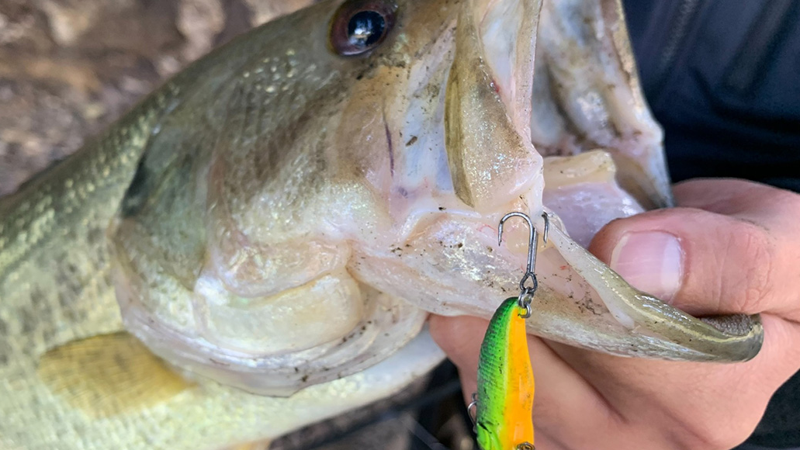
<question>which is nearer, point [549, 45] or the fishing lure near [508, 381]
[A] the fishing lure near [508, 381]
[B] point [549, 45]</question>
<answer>[A] the fishing lure near [508, 381]</answer>
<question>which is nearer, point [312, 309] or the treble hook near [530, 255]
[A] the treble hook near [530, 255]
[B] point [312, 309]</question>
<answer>[A] the treble hook near [530, 255]</answer>
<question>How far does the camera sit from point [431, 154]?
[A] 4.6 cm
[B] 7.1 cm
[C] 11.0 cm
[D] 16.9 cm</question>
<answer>[D] 16.9 cm</answer>
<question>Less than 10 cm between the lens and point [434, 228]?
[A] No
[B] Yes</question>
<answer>[A] No</answer>
